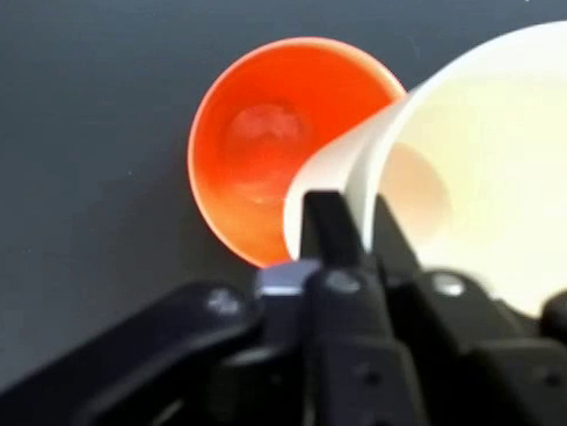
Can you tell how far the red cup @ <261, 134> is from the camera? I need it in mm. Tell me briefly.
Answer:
Maybe 428mm.
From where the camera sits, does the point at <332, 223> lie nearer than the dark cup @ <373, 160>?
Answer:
I can't tell, because I don't see any dark cup.
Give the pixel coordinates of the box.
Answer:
I can't tell, because I don't see any box.
